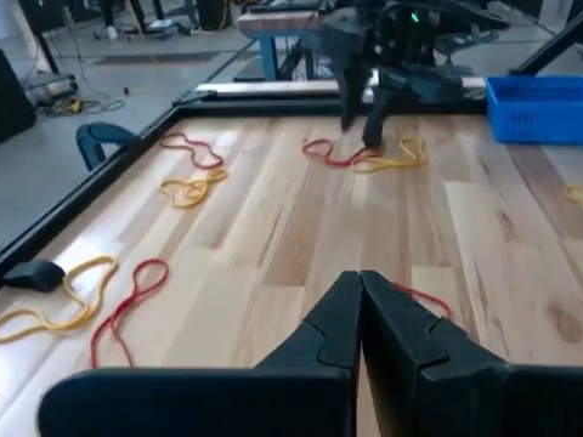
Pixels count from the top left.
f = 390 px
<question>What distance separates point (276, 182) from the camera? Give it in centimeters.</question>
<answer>47.6 cm</answer>
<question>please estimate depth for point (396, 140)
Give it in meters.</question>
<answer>0.538 m</answer>
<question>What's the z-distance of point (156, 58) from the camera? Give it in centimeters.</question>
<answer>472.6 cm</answer>
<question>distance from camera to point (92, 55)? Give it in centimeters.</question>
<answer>502.5 cm</answer>
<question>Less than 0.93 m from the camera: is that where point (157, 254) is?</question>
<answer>yes</answer>
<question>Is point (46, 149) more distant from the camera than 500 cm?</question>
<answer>no</answer>
